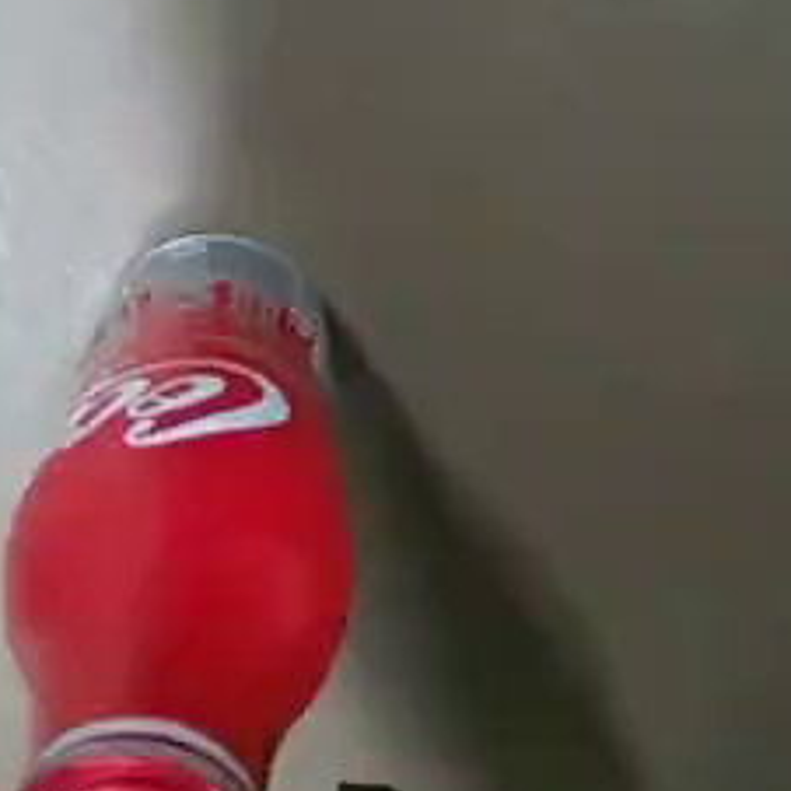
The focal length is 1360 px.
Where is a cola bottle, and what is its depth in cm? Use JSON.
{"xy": [180, 558], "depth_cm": 16.5}
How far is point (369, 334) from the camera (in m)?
0.301
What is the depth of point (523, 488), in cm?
31.2
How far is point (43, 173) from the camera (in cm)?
29.2
